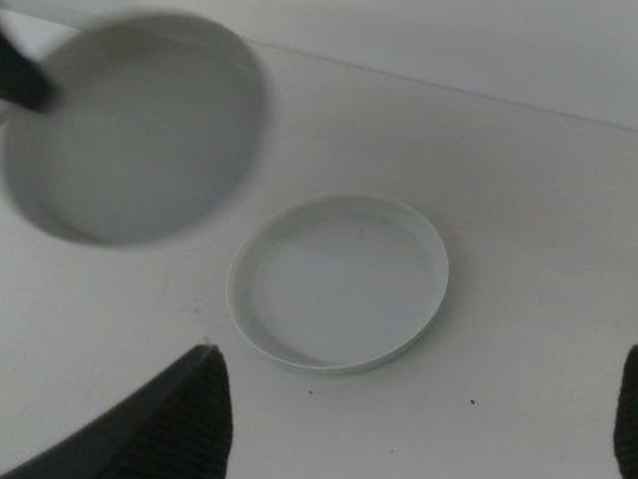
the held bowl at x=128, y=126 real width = 13.5 cm
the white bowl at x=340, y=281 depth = 55.3 cm
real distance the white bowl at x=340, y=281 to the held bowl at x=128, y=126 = 21.3 cm
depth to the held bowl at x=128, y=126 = 43.1 cm
